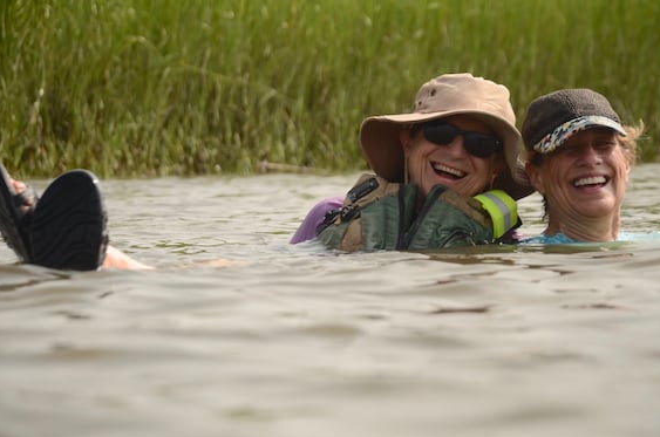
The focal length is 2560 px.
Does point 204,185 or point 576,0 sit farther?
point 576,0

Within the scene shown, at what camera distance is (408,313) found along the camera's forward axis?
6.68 metres

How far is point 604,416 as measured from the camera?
4.56m

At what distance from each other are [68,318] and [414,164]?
12.3ft

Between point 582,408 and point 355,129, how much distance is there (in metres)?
15.0

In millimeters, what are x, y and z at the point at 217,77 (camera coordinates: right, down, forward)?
(-810, -1012, 18439)

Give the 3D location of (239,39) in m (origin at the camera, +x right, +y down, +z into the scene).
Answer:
(-0.66, -1.31, 18.67)

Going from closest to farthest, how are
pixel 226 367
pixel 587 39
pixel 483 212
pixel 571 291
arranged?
pixel 226 367 → pixel 571 291 → pixel 483 212 → pixel 587 39

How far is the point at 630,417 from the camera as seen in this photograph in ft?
14.9

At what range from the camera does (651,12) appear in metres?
21.8

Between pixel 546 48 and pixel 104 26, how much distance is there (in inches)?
194

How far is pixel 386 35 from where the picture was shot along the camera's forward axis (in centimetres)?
2007

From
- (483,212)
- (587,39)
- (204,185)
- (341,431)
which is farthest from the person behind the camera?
(587,39)

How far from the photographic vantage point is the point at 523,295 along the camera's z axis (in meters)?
7.28

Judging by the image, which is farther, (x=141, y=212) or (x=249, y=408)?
(x=141, y=212)

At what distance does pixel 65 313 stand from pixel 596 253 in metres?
3.25

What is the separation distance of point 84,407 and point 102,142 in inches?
511

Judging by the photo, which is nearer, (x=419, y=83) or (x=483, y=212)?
(x=483, y=212)

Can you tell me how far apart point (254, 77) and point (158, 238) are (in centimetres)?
725

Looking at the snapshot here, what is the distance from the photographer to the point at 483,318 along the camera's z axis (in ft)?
21.4

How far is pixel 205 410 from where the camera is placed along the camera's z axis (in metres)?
4.60

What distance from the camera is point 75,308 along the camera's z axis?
6687 millimetres

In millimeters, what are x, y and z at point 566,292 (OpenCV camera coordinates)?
(684, 213, 7398)
